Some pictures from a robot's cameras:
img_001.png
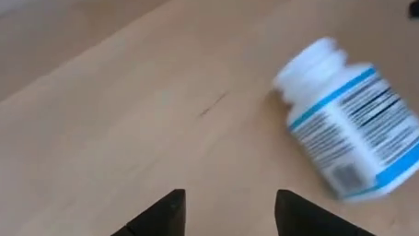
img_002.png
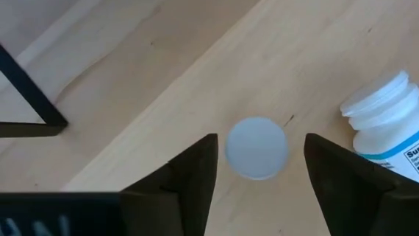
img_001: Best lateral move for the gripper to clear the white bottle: left.
